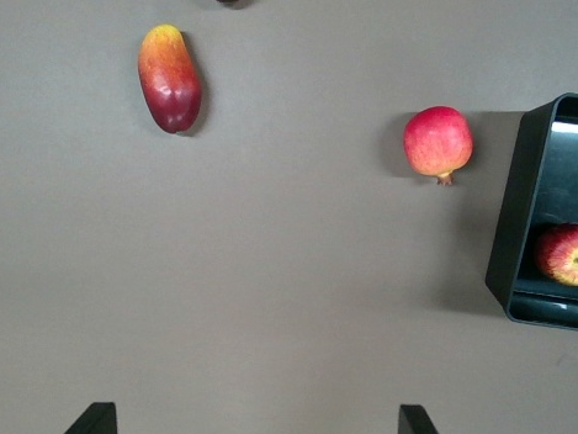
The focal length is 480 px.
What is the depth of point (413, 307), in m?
0.627
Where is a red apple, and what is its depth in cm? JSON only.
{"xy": [572, 250], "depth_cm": 53.4}
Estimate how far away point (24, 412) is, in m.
0.703
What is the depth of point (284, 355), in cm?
65.4
